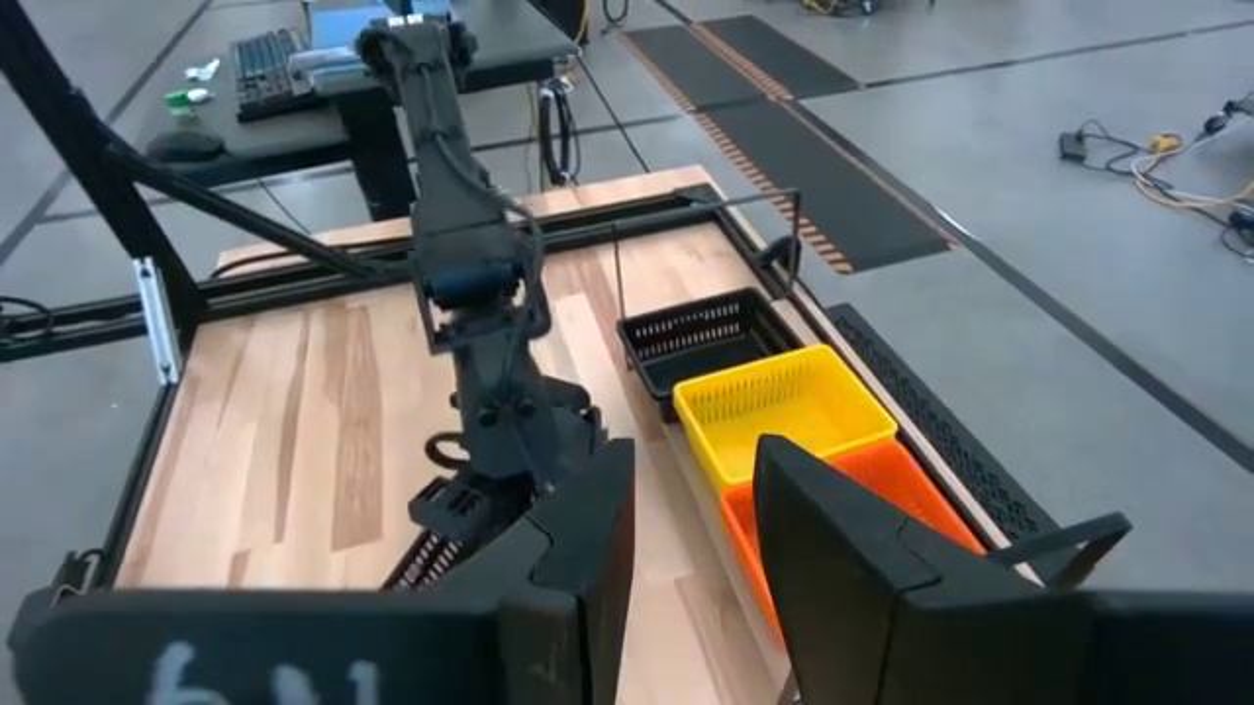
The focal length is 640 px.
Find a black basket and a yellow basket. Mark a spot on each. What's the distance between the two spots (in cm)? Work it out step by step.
Black basket: at (698, 337), depth ~ 72.6 cm
Yellow basket: at (778, 408), depth ~ 60.4 cm
Difference across the image ~ 9.5 cm
Depth difference = 72.6 - 60.4 = 12.2 cm
Distance = sqrt(difference across the image**2 + depth difference**2) = sqrt(9.5**2 + 12.2**2) = 15.5 cm
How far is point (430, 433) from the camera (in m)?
0.68
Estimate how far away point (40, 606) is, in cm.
50.1
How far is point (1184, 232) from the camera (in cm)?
244.9
